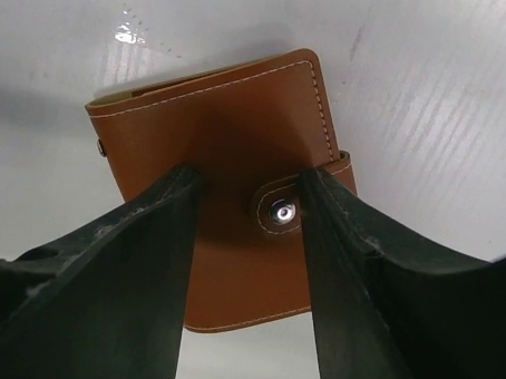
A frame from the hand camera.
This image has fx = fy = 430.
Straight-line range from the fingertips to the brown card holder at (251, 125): 20 mm.
